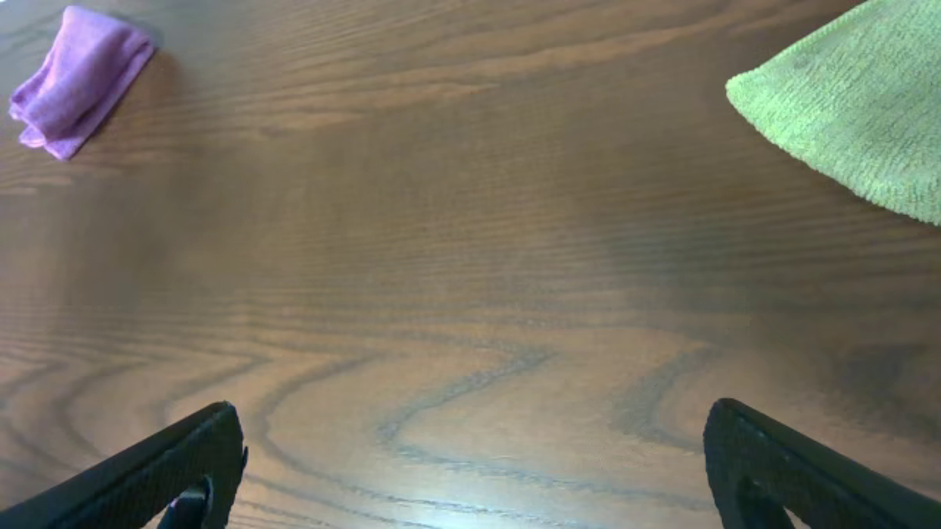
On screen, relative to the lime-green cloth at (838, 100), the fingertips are lower.
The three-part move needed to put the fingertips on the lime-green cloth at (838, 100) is 17 cm to the right, 5 cm up and 16 cm forward.
